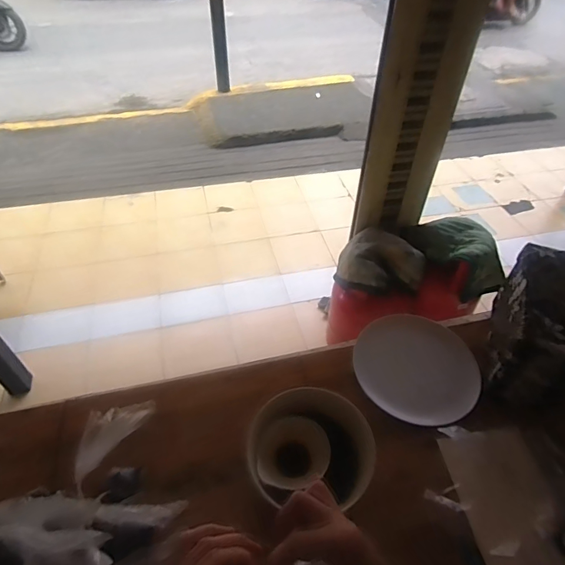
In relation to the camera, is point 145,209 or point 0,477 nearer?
point 0,477

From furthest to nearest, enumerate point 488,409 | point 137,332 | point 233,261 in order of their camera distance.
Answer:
1. point 233,261
2. point 137,332
3. point 488,409

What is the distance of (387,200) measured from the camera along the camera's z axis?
1447 millimetres

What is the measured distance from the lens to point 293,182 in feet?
8.46

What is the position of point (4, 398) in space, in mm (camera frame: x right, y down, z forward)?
(-1051, 437, 1586)

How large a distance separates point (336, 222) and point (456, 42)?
1.31m

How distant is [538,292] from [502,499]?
0.31m

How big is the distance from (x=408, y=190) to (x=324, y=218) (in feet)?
3.22

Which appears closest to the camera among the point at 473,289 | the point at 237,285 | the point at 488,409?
the point at 488,409

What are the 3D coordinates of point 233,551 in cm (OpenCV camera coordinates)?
(-4.0, 21.8, 33.9)

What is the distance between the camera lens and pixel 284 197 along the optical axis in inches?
98.02

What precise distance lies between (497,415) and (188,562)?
53.9cm

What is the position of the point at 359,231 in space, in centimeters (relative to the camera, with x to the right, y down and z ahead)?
(28.1, -18.5, 148.6)

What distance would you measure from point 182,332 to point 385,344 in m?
1.26

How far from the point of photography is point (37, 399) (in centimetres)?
161.1

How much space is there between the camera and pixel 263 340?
1784mm

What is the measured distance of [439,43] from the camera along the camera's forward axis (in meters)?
1.08

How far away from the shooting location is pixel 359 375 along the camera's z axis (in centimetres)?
72.3

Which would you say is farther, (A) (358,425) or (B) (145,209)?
(B) (145,209)

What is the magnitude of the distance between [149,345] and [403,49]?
1.44 metres

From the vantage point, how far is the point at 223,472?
25.77 inches

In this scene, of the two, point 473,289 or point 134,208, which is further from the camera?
point 134,208

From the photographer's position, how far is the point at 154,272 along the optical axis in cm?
218.0
